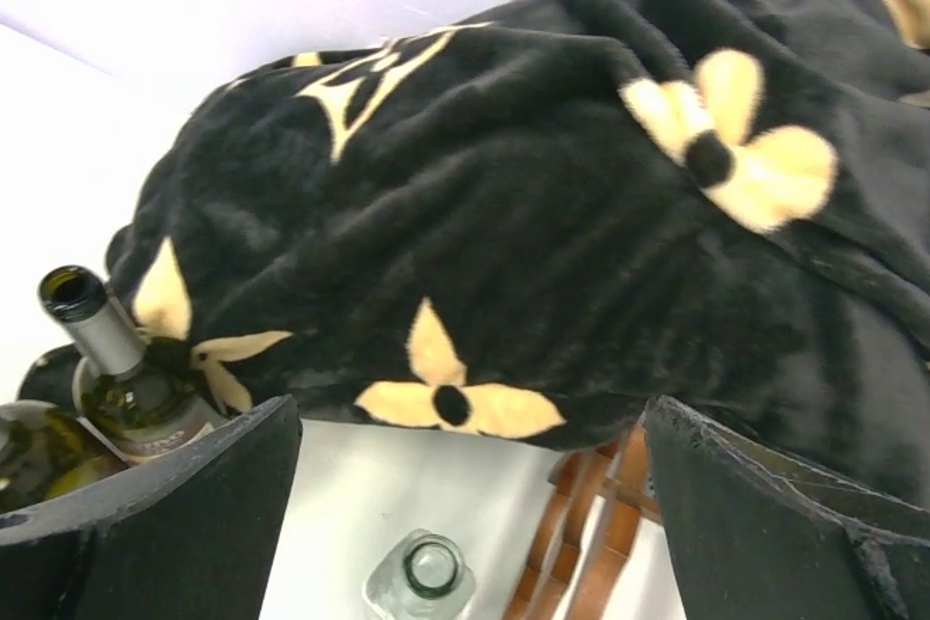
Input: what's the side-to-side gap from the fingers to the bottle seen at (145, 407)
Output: left: 200 millimeters
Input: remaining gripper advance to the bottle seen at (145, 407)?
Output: 119 millimeters
